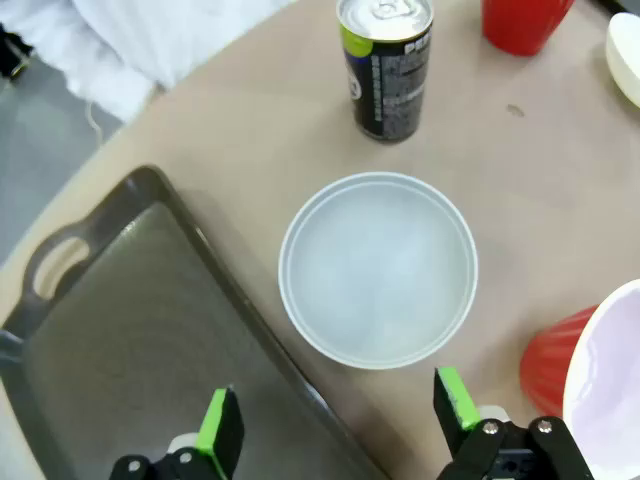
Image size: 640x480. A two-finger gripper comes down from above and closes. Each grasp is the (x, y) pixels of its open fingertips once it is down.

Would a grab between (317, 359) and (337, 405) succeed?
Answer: No

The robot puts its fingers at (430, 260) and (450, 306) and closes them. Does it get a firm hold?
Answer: No

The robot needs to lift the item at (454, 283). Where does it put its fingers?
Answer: [[384, 263], [480, 264]]

